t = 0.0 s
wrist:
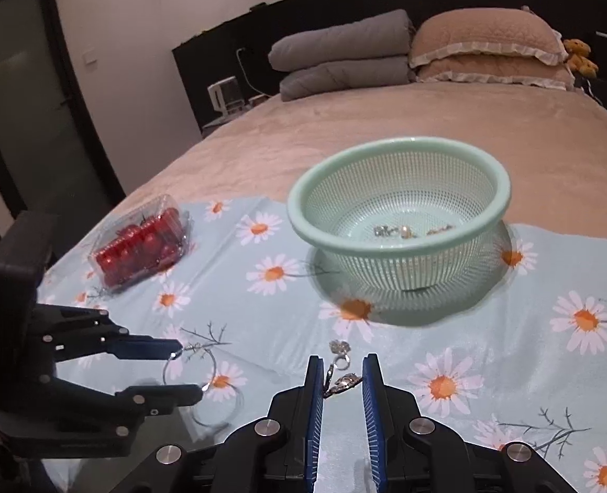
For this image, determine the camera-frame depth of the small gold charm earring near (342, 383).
Seen from the camera, the small gold charm earring near (342, 383) lies at a depth of 0.222 m.
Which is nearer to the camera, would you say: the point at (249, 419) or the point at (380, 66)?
Of the point at (249, 419) and the point at (380, 66), the one in front from the camera's view is the point at (249, 419).
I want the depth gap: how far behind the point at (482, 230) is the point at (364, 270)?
The distance from the camera to the point at (364, 270) minus the distance to the point at (482, 230) comes out to 0.049 m.
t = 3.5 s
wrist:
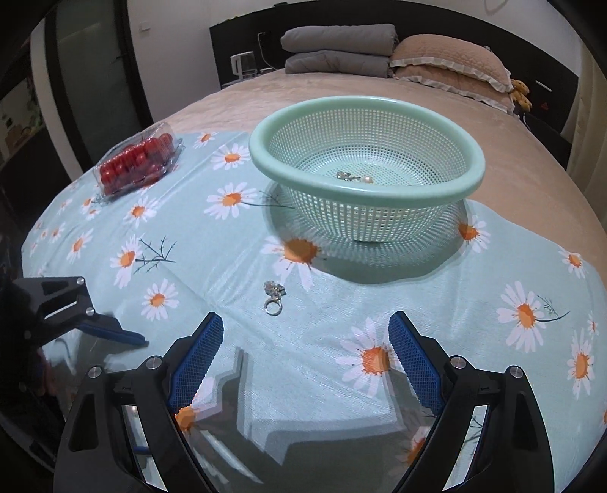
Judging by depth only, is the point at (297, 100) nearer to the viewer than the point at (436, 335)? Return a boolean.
false
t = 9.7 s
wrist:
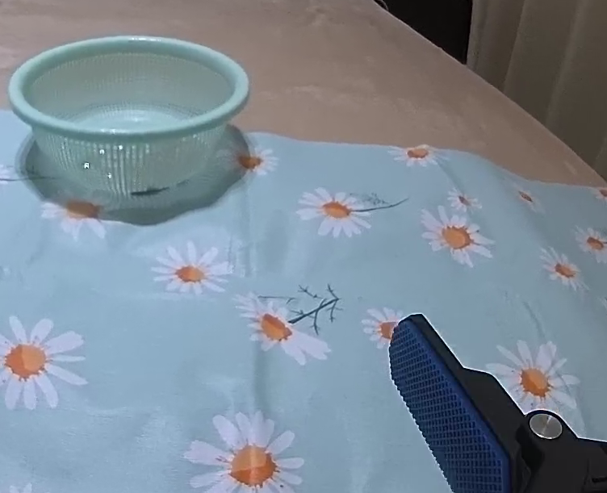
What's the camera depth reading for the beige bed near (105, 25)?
As far as I can tell, the beige bed near (105, 25) is 0.746 m from the camera.
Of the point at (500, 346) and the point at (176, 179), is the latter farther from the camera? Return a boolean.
true
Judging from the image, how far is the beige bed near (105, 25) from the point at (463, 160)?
The beige bed near (105, 25) and the point at (463, 160) are 0.632 m apart.
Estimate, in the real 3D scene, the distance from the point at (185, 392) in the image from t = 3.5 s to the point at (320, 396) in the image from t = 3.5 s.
The straight-line distance between the point at (185, 392) in the image from t = 3.5 s and the point at (320, 396) in the image from t = 3.5 s is 0.082 m.
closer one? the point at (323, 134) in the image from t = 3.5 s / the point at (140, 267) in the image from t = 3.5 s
Comparing the point at (323, 134) in the image from t = 3.5 s with the point at (140, 267) in the image from t = 3.5 s, the nearer to the camera is the point at (140, 267) in the image from t = 3.5 s.
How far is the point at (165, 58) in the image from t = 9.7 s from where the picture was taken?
The distance from the camera to the point at (165, 58) in the image from t = 9.7 s is 0.467 m.
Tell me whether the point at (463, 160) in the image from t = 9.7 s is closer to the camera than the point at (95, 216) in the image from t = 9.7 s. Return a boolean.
false
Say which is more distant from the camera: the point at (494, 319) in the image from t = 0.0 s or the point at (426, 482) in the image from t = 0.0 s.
From the camera's viewpoint, the farther of the point at (494, 319) in the image from t = 0.0 s and the point at (426, 482) in the image from t = 0.0 s is the point at (494, 319) in the image from t = 0.0 s.
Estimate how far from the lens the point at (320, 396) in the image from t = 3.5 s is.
The point at (320, 396) in the image from t = 3.5 s has a depth from the camera of 0.120 m.
